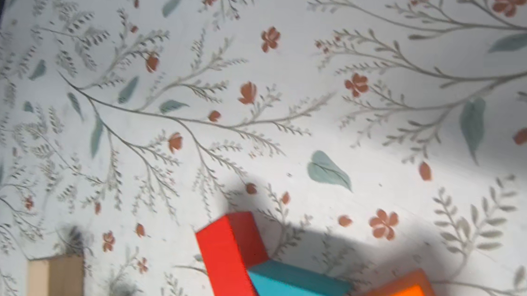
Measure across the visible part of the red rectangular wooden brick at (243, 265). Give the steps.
Physical size ≈ 3.7 cm
Edges: (209, 277), (268, 258)
Apparent size = √((268 − 209)² + (277 − 258)²) = 62 px
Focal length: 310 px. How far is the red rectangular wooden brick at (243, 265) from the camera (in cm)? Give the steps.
Depth = focal length × physical size / apparent size = 310 × 3.7 / 62 = 18.5 cm
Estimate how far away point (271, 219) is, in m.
0.211
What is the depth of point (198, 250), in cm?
23.3
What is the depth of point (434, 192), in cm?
17.3
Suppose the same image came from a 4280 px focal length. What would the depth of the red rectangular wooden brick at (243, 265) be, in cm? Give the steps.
Depth = focal length × physical size / apparent size = 4280 × 3.7 / 62 = 255.4 cm
